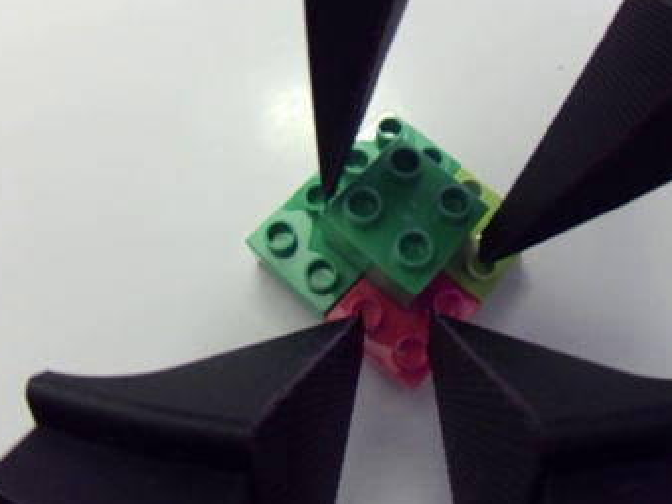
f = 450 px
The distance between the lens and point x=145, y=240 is 149 mm.
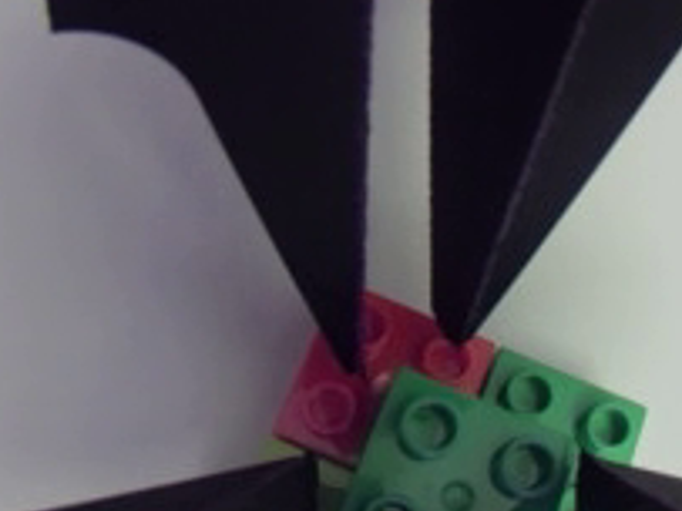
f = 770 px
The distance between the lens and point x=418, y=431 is 143 mm.
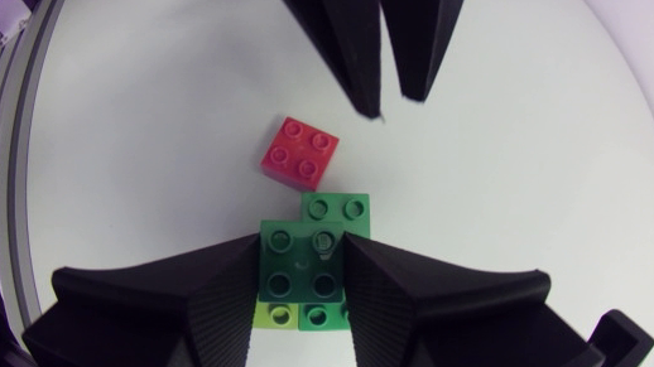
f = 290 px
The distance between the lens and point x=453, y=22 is 74 mm.
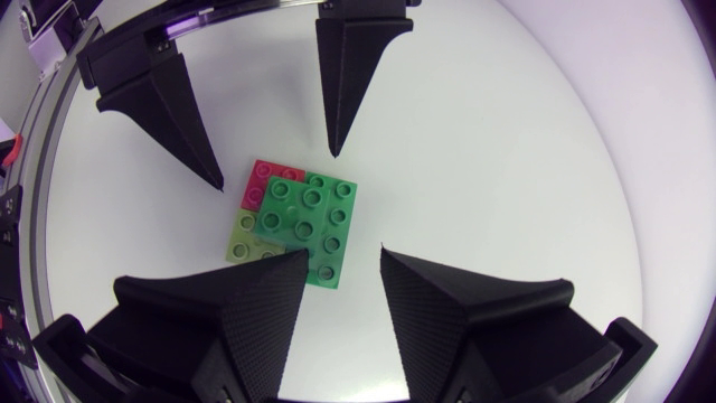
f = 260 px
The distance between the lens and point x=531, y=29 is 419 mm.
